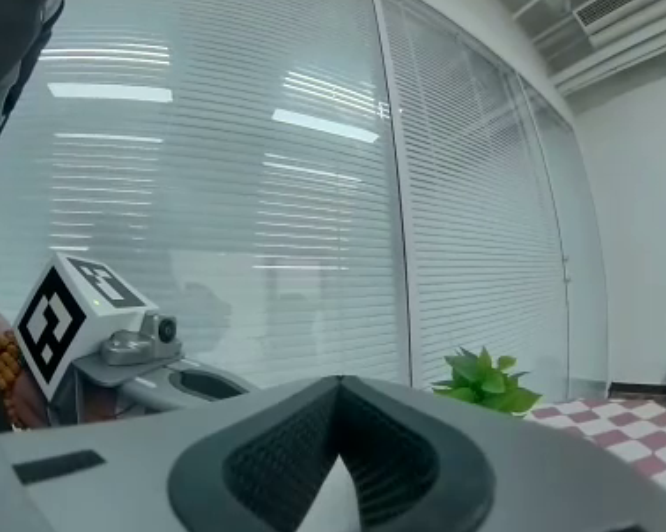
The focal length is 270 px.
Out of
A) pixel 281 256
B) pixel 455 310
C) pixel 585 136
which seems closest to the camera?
pixel 281 256

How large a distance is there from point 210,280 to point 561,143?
222.2 centimetres

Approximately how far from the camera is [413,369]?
59.0cm

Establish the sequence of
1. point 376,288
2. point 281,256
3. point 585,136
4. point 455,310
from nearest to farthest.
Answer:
point 281,256, point 376,288, point 455,310, point 585,136

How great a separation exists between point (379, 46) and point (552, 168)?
124.1cm

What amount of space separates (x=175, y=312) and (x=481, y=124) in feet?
3.914

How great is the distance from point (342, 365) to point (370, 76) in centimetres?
77.7

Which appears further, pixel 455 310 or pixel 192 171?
pixel 455 310

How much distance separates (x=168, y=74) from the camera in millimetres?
439

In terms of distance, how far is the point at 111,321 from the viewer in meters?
0.144

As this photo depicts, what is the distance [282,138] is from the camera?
21.17 inches

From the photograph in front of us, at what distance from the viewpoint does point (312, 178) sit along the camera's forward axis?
558mm

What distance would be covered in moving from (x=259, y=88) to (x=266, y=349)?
560 mm

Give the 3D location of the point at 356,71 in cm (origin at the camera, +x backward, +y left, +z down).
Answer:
(-64.7, -6.3, -55.4)

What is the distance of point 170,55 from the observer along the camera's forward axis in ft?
1.445

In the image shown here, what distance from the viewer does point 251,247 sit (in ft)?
1.607

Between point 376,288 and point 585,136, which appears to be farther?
point 585,136

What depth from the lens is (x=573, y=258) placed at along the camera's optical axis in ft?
3.880

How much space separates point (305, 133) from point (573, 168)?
2.049 metres

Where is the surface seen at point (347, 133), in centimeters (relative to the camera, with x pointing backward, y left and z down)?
(-60.9, -3.5, -32.8)

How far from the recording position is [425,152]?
0.717 m

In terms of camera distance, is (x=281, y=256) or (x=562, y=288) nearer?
(x=281, y=256)

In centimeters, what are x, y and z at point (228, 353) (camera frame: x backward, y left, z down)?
(-45.4, 18.8, 15.7)
